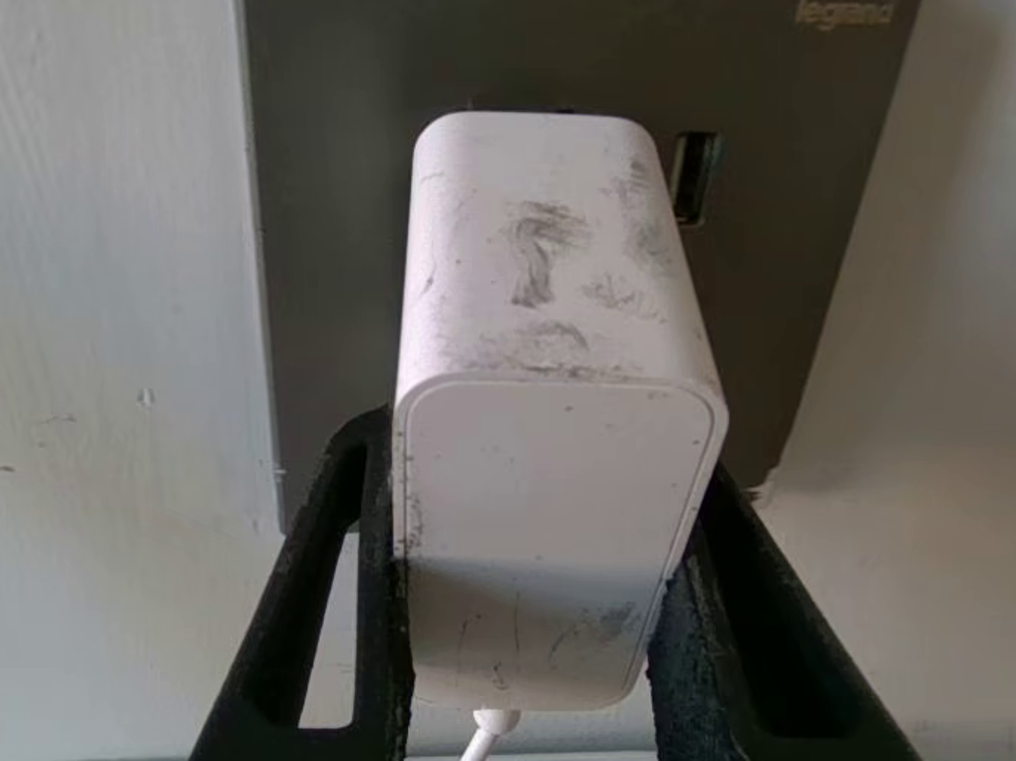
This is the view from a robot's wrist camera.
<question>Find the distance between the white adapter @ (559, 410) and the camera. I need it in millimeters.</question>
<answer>90 millimeters.</answer>
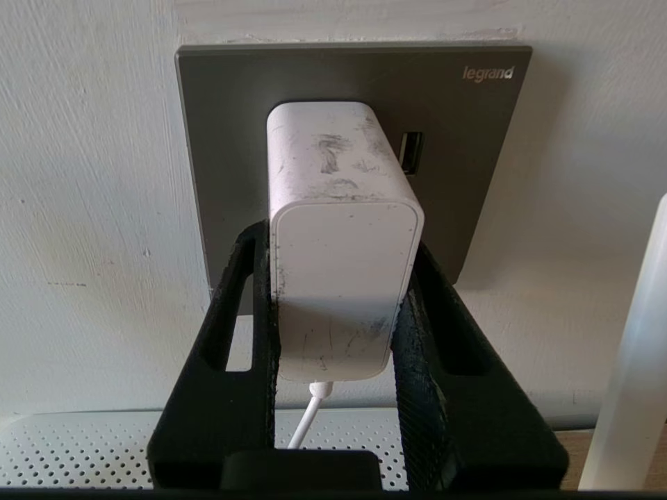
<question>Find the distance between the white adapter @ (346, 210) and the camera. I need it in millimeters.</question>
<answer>86 millimeters.</answer>
